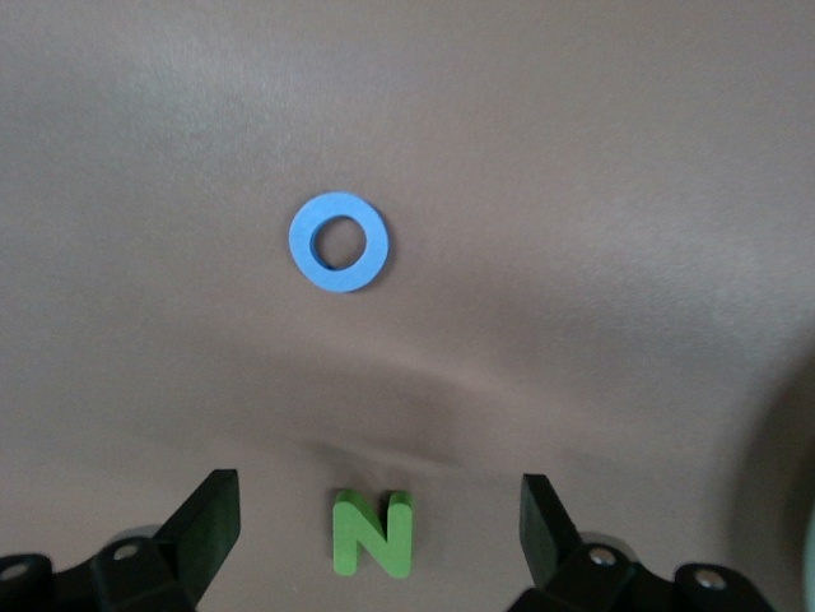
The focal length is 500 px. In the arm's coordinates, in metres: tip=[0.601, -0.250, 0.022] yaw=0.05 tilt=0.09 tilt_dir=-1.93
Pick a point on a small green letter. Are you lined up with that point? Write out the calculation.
Small green letter: at (358, 528)
Spot straight below the gripper: (386, 463)
Gap right in the picture: about -0.010 m
Gap up in the picture: about -0.024 m
Picture right, in the arm's axes = (cos(yaw), sin(yaw)) = (cos(0.05), sin(0.05)) = (0.999, 0.050)
Picture up, in the arm's axes = (-sin(yaw), cos(yaw)) = (-0.050, 0.999)
Move = gap right * picture right + gap up * picture up = -0.010 * (0.999, 0.050) + (-0.024) * (-0.050, 0.999) = (-0.009, -0.024) m
New position = tip + move = (0.601, -0.250) + (-0.009, -0.024) = (0.592, -0.274) m
Length of the move = sqrt((-0.009)^2 + (-0.024)^2) = 0.026 m
Lined up (within 0.02 m)? 0.026 >= 0.02, so no
